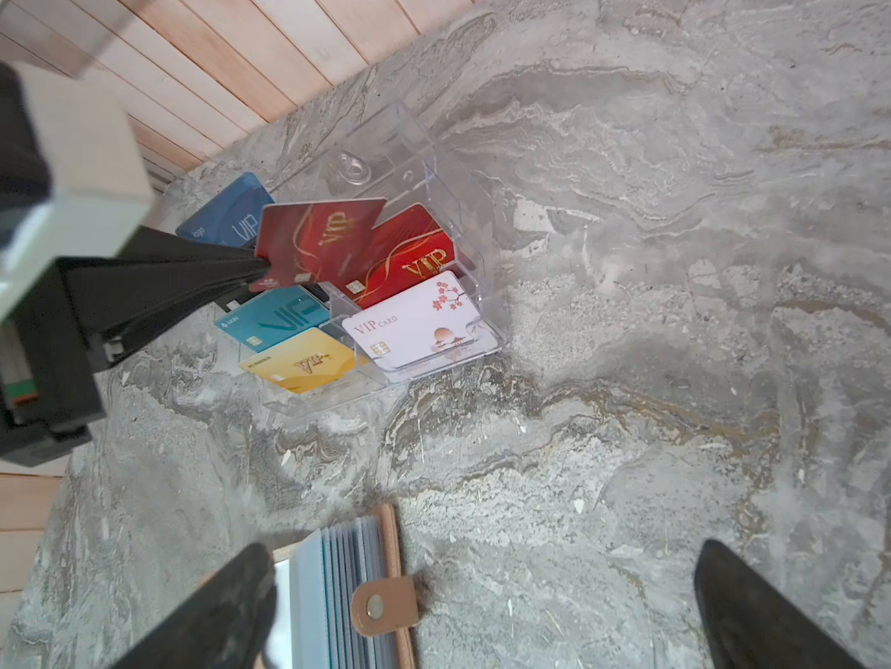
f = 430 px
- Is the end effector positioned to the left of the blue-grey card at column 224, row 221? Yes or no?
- No.
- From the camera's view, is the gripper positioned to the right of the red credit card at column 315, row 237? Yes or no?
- Yes.
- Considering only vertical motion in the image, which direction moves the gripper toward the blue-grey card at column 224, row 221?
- Up.
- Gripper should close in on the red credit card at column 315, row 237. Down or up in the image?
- Up.
